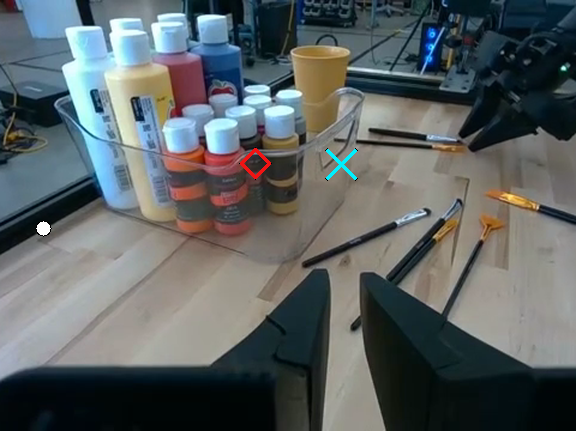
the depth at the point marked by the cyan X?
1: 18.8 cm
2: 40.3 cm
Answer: 2
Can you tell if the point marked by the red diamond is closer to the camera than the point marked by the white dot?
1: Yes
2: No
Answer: 1
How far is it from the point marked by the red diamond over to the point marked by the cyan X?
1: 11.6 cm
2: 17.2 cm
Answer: 1
